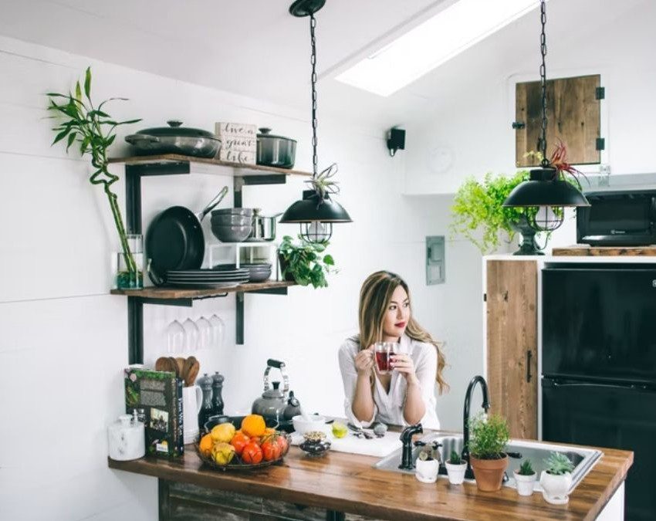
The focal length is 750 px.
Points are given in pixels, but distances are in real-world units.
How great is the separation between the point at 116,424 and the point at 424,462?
120 centimetres

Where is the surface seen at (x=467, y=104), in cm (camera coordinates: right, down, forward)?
(90, -100, 486)

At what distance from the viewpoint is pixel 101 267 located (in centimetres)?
291

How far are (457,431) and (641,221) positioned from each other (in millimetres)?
1619

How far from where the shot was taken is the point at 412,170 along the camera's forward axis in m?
5.11

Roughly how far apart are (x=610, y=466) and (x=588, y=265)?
1.62 metres

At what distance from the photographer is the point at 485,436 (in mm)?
2494

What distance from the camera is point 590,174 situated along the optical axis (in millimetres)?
4445

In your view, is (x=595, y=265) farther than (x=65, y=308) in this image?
Yes

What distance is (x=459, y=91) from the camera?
189 inches

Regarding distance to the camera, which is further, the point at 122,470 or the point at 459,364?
the point at 459,364

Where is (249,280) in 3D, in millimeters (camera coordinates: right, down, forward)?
(-347, 89, 3336)

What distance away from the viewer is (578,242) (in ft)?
14.1

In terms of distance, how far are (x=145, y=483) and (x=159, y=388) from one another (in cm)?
46

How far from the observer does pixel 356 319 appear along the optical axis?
4.73 m

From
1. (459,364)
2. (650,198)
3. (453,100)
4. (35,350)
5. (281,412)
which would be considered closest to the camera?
(35,350)

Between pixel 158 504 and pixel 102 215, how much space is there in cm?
123

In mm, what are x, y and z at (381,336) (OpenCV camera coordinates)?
(245, 350, 3449)

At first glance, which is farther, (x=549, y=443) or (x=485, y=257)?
(x=485, y=257)

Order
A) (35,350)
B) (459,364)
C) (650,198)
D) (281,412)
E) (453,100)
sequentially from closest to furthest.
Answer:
(35,350) → (281,412) → (650,198) → (453,100) → (459,364)

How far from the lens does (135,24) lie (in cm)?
278

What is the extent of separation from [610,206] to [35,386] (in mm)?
3003

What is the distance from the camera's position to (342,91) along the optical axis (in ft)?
13.3
